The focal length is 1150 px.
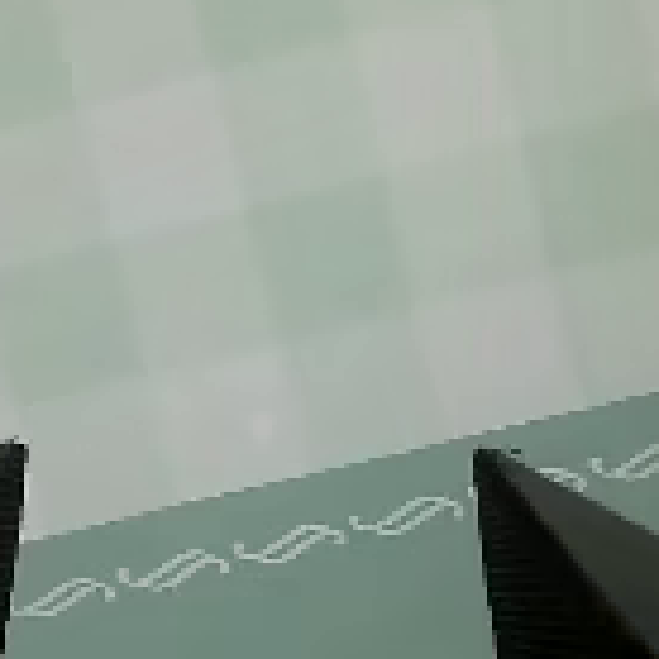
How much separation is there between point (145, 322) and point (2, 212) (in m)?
0.051

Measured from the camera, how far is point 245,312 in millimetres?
321

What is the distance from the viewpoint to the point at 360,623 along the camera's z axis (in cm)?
33.2

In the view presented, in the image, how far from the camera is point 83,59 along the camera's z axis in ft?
1.025

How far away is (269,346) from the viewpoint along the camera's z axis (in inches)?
12.70

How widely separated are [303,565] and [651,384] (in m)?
0.110

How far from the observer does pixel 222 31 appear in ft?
1.023

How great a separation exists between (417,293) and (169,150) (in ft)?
0.261

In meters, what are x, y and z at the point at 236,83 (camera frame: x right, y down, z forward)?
(-0.026, -0.068, 0.314)

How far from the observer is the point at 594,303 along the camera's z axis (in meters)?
0.322

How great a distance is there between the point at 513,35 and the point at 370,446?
0.393 ft

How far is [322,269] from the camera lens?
1.051 ft

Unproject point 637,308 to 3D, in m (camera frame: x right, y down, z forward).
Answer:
(0.085, -0.006, 0.322)

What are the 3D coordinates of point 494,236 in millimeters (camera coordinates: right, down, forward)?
(45, -26, 320)

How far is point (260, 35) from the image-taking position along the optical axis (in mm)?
312

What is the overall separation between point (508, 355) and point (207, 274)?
8.7 centimetres

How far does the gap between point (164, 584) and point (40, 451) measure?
0.053 m

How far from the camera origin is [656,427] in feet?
1.071
